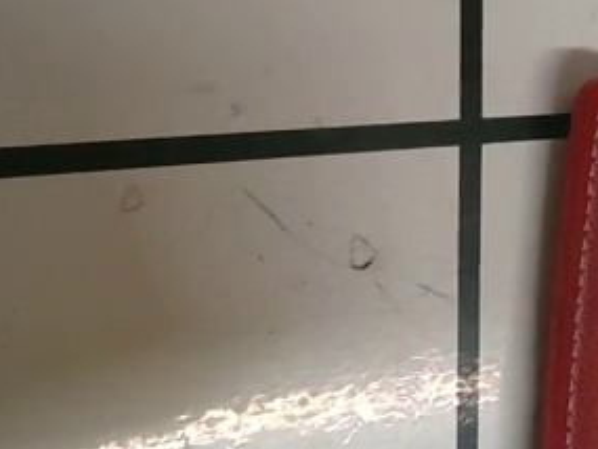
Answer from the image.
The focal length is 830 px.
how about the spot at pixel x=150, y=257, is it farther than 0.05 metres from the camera Yes
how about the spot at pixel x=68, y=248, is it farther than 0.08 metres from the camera Yes
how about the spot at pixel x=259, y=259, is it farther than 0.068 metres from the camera Yes
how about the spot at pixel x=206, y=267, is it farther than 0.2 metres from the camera No
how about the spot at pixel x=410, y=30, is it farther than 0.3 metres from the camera No
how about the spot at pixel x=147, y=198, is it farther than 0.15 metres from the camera No
